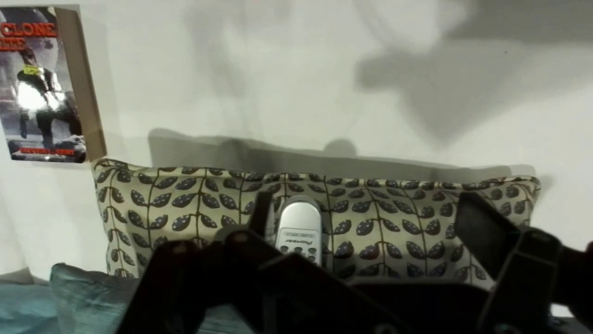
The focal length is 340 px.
Point to the leaf-patterned pillow, then give the depth in mm.
394,227, 321 millimetres
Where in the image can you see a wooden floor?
This image doesn't seem to have a wooden floor in it.
depth of the book
Report lengths in mm. Tell me briefly.
About 387 millimetres.
How far is it from the surface at 429,39 over to the surface at 545,79? Report lengths in mm. Tell me briefly.
It's about 137 millimetres.
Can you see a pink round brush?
nope
At what distance from the camera does the grey remote appear? Report lengths in mm. Tell me briefly.
286 millimetres.
